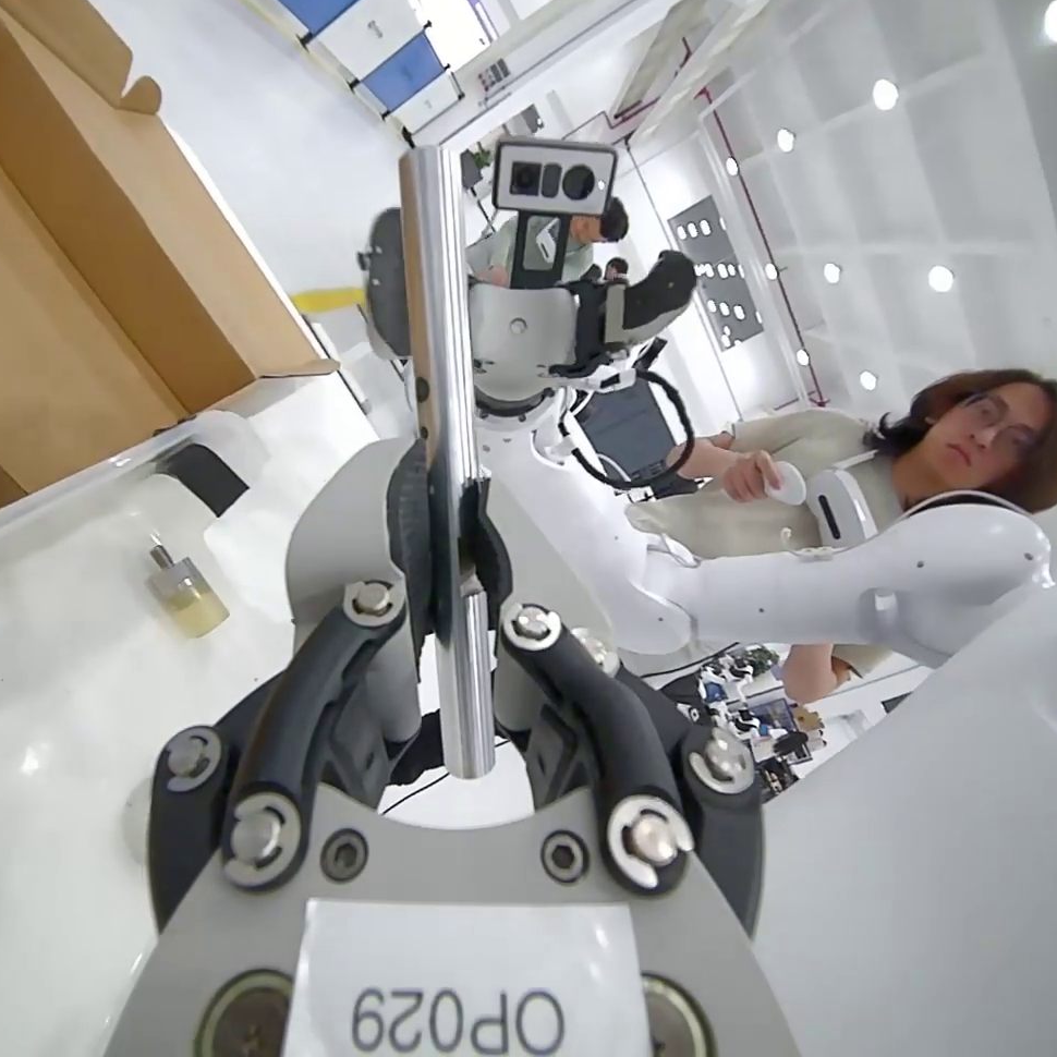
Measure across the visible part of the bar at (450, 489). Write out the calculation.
Real size ≈ 15.3 cm
Edge pixels: (427, 147), (470, 778)
Apparent size = √((470 - 427)² + (778 - 147)²) = 632 px
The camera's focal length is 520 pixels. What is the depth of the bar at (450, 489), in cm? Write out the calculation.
Distance = focal length · real size / apparent size = 520 · 15.3 / 632 = 12.6 cm
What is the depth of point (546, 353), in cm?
25.9
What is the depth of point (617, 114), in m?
6.082
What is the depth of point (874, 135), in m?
4.114
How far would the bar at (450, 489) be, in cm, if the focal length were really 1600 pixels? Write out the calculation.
Distance = focal length · real size / apparent size = 1600 · 15.3 / 632 = 38.7 cm
